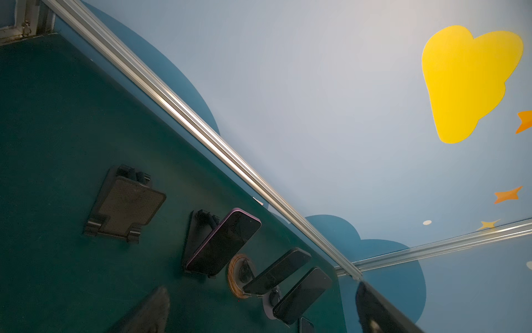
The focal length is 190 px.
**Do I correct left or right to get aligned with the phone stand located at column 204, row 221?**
Left.

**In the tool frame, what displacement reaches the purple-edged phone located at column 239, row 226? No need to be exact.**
Left 4 centimeters, down 12 centimeters, forward 20 centimeters.

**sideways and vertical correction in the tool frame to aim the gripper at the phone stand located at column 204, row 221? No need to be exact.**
Left 13 centimeters, down 17 centimeters.

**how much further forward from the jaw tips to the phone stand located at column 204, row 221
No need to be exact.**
28 centimeters.

